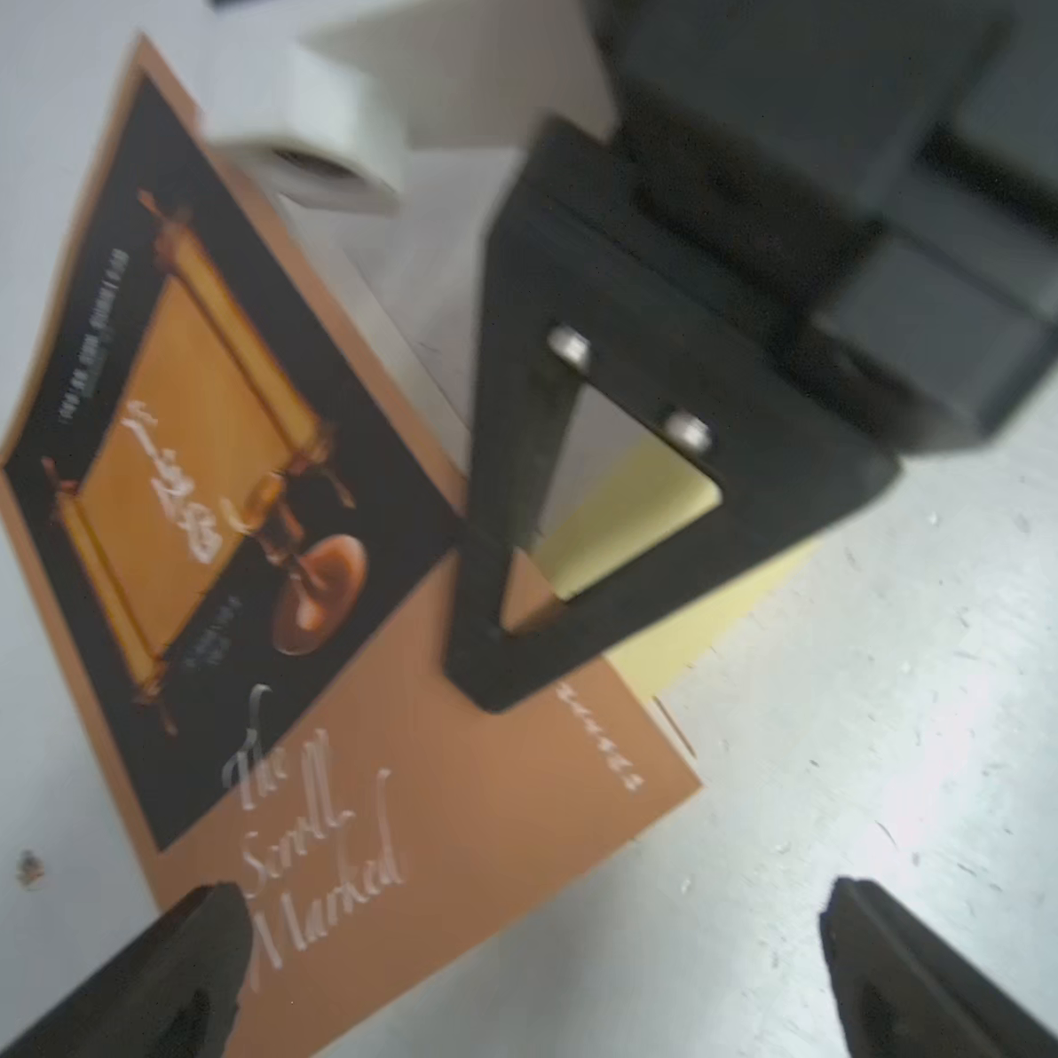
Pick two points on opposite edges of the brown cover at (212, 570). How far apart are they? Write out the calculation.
Actual size ≈ 21.1 cm
Edge pixels: (41, 336), (483, 939)
Size in the image = √((483 - 41)² + (939 - 336)²) = 748 px
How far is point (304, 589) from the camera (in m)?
0.143
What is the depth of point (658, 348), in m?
0.082
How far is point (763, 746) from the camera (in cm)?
16.3
